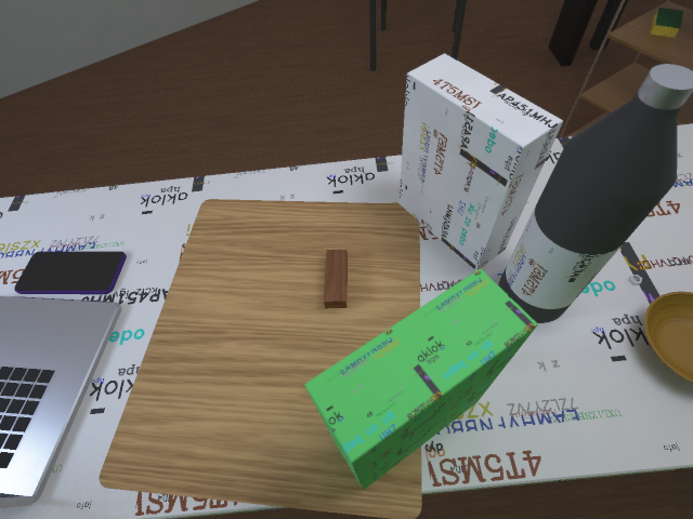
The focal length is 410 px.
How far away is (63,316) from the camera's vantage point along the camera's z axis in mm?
554

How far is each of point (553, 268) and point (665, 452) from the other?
0.229 meters

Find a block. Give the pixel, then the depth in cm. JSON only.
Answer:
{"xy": [336, 279], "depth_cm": 54.7}

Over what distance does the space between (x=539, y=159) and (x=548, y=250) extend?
0.317 ft

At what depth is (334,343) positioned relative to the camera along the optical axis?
0.519m

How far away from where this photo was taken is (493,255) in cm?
56.1

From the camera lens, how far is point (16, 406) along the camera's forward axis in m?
0.489

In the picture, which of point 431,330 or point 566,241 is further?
point 566,241

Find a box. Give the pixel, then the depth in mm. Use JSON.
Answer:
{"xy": [470, 157], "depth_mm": 445}

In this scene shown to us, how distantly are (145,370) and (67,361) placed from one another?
0.329 ft

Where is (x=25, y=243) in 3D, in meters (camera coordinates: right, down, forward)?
(-0.510, -0.025, 0.646)

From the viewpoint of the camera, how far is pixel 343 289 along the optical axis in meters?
0.538

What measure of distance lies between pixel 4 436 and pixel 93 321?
153 mm

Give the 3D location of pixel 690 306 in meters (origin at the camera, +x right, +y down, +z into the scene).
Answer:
(0.420, 0.058, 0.497)

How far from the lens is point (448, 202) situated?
1.725ft

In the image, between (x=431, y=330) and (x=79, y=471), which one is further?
(x=79, y=471)

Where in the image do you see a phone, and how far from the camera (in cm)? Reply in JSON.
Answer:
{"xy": [72, 273], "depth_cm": 59.8}

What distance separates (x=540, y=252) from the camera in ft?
1.378

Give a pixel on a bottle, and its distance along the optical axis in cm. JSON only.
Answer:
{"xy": [598, 196], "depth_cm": 33.1}

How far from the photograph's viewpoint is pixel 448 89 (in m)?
0.433

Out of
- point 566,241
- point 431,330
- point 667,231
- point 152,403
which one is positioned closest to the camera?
point 431,330
